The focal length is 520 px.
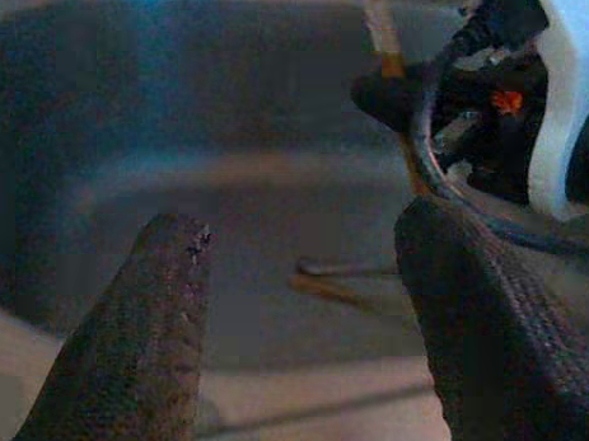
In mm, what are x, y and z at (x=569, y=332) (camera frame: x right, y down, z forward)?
(35, 14, 67)

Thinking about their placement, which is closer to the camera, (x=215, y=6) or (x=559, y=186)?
(x=559, y=186)

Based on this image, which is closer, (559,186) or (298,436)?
(298,436)

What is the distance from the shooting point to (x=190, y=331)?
7.9 cm

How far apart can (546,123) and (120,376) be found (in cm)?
17.1

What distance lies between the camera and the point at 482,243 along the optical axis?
0.268ft

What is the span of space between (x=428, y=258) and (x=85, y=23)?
0.354 m

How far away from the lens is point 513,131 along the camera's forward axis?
200 millimetres

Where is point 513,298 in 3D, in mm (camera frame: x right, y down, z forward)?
(29, 10, 71)

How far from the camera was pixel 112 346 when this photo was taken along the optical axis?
65 millimetres

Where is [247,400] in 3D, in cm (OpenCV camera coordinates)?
(-1.1, 4.4, 12.5)

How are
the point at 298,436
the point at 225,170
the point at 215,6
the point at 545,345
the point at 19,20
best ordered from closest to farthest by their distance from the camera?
the point at 545,345
the point at 298,436
the point at 19,20
the point at 215,6
the point at 225,170

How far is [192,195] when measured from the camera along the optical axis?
467 mm

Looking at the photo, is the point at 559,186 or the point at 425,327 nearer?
the point at 425,327

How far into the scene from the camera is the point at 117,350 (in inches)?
2.53

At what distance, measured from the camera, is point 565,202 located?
19.1cm

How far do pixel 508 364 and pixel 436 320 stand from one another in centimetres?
2.1

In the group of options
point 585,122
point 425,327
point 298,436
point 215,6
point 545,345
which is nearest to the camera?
point 545,345

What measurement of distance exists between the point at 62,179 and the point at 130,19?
0.135m

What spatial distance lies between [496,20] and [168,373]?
0.477 feet

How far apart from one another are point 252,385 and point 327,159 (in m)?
0.416

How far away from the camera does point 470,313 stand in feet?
0.254

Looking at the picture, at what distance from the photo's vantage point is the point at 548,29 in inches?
6.39
